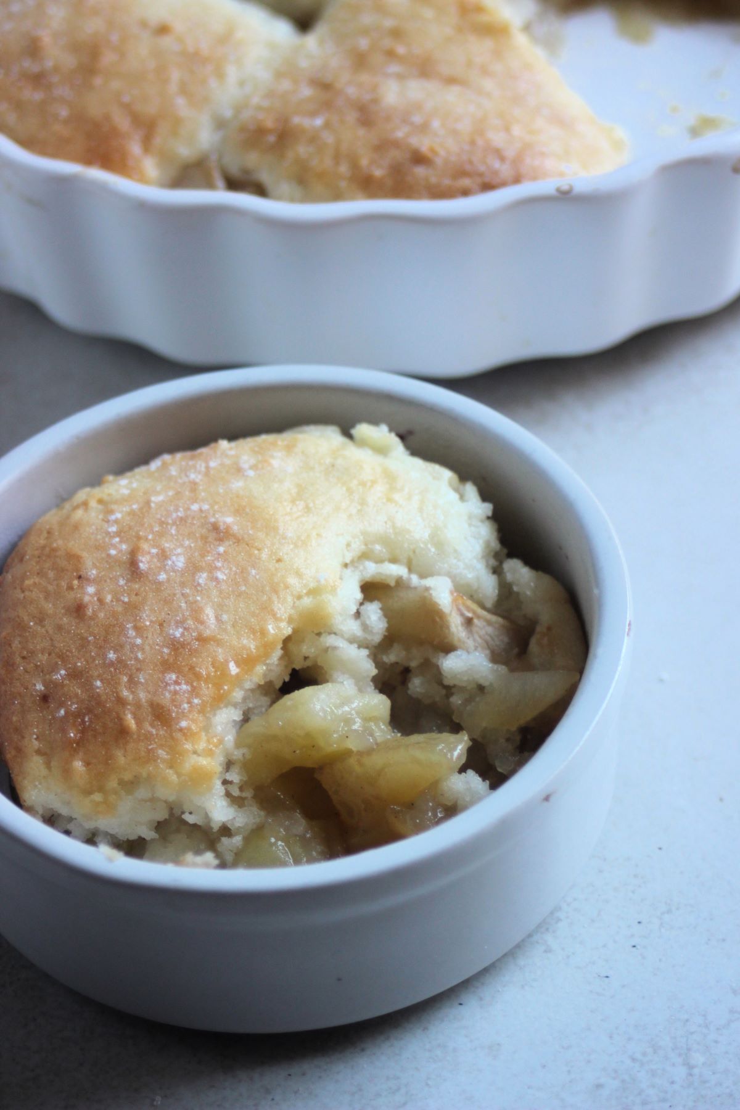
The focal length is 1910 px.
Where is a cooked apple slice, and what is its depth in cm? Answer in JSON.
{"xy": [446, 621], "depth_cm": 30.0}
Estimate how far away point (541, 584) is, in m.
0.311
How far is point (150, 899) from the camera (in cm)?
26.3
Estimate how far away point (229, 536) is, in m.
0.301
